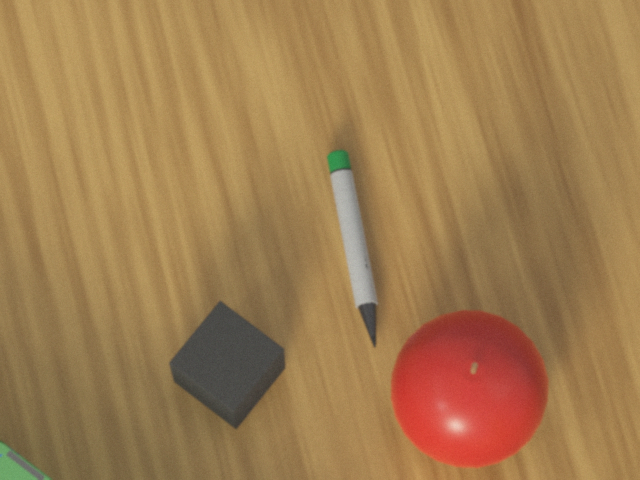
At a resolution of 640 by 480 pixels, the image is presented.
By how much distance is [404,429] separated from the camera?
41.26 inches

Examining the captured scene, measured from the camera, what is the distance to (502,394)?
1026 mm

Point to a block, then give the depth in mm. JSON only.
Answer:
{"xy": [228, 364], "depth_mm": 1056}

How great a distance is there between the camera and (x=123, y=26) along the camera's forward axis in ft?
3.748

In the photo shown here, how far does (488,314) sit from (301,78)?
16.0cm

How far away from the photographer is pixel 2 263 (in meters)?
1.108

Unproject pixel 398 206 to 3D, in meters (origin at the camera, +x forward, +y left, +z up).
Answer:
(1.115, -0.036, 0.016)

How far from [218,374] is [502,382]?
12.6 cm

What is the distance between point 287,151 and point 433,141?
0.225 feet

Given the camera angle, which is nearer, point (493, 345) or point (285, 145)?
point (493, 345)

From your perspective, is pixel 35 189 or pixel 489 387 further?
pixel 35 189

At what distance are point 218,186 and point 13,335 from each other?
0.117 metres

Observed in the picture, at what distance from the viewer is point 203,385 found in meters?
1.053

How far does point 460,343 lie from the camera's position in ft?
3.384

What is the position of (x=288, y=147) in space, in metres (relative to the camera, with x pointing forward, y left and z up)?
(1.124, 0.015, 0.043)

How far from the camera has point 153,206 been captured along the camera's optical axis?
3.660ft

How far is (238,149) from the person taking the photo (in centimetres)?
112.4
